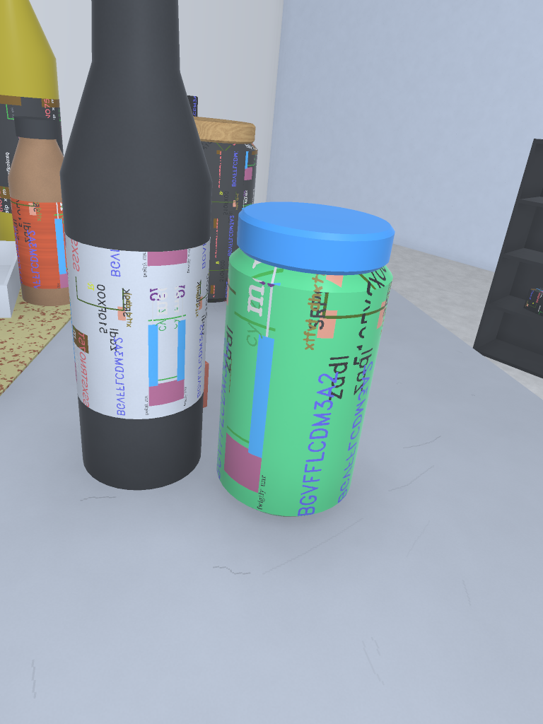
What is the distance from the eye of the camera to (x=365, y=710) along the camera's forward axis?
0.167 metres

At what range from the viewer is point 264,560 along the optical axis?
0.218 meters

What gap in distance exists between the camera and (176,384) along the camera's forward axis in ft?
0.760

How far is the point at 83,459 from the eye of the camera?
0.862ft

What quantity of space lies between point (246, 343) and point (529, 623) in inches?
6.07

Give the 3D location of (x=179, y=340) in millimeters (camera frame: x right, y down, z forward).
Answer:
(-39, -9, 223)

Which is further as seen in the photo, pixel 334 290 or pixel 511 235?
pixel 511 235

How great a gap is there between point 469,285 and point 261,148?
2.122m

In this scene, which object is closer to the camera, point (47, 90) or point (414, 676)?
point (414, 676)

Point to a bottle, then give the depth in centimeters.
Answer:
(39, 212), 40.1 centimeters

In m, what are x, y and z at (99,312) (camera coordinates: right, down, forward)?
(-0.069, -0.020, 0.210)

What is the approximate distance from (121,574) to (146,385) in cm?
7.6

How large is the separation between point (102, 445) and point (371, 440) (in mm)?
151

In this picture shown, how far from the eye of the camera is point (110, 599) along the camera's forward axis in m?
0.195

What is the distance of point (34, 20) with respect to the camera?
0.496m

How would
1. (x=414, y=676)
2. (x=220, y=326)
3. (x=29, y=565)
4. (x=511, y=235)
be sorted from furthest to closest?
1. (x=511, y=235)
2. (x=220, y=326)
3. (x=29, y=565)
4. (x=414, y=676)

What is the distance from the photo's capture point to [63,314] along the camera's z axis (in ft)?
1.382

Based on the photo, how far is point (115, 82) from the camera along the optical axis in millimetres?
183
